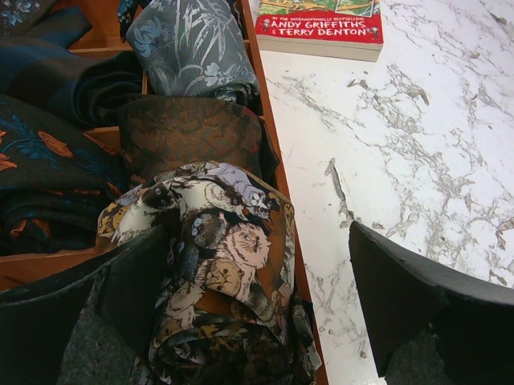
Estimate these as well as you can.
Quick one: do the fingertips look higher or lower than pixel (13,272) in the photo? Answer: In the photo, the fingertips appear higher than pixel (13,272).
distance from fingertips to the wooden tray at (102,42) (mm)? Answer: About 285 mm.
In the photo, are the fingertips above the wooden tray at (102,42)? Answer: No.
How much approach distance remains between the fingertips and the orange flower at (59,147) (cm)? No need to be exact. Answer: Close to 5 cm.
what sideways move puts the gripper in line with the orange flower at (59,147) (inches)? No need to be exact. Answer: It's 4 in left.
